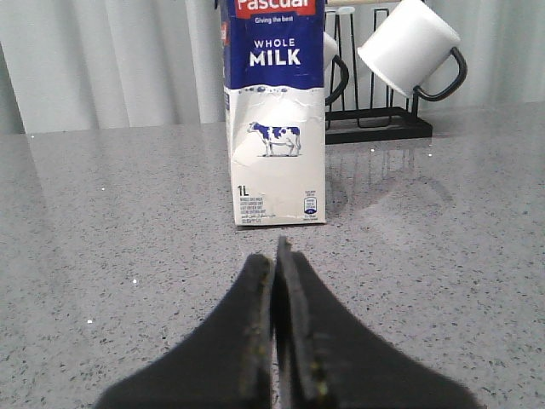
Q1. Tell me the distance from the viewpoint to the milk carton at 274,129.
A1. 30.9 cm

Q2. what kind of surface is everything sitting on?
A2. a grey speckled countertop

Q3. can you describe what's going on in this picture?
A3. a carton of whole milk stands on a speckled grey counter, with its top cut off by the edge of the photo. behind it there's a dark rack holding white mugs, in front of a pale backdrop. a dark, blurry gripper tip pokes in from the bottom.

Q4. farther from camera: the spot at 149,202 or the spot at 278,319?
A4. the spot at 149,202

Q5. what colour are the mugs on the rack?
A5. white with black handles

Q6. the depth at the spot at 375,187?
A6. 41.2 cm

